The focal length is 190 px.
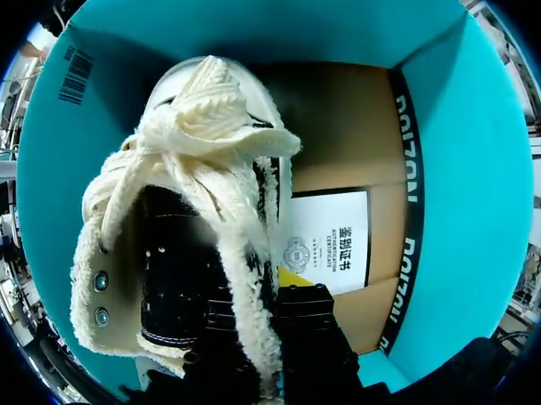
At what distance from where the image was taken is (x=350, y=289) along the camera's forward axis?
183 millimetres

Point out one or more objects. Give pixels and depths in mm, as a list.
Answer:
- shoe (209, 123): 64 mm
- white card (330, 242): 179 mm

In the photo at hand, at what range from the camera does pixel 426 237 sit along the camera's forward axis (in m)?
0.14

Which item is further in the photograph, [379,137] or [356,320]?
[356,320]

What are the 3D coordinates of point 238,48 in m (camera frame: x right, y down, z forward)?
(-0.029, -0.135, 0.122)

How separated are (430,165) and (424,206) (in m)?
0.04

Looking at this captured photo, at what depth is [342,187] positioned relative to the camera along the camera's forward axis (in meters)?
0.17

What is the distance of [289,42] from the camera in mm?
120

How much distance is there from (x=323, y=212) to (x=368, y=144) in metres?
0.09

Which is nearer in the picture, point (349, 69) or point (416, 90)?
point (416, 90)

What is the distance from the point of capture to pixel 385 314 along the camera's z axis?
183 millimetres

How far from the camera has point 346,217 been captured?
0.18 metres

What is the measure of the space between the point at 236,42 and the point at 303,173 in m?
0.14

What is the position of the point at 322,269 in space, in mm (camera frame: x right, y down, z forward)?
(53, 69, 182)

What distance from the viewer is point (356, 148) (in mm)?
168

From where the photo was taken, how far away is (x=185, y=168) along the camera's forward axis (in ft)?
0.20

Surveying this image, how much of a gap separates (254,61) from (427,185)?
208 mm
